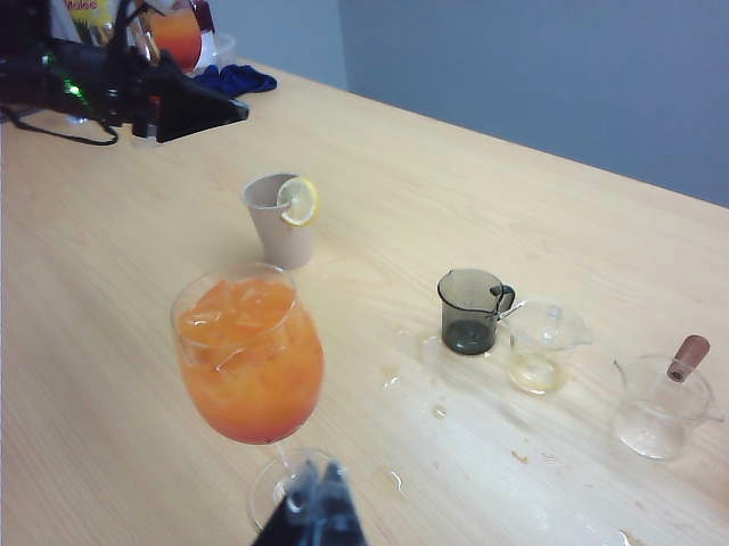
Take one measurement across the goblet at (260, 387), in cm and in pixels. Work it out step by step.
True span: about 6.9 cm
Opposite edges: (203, 416), (322, 356)
Span in pixels = sqrt((322 - 203)^2 + (416 - 356)^2) = 133 px
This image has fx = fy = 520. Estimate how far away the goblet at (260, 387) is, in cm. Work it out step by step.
Depth = focal length * true span / span in pixels = 520 * 6.9 / 133 = 27.0 cm
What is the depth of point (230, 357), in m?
0.247
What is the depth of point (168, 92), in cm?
41.8
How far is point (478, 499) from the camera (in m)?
0.380
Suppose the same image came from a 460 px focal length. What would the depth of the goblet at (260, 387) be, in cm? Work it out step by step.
Depth = focal length * true span / span in pixels = 460 * 6.9 / 133 = 23.9 cm
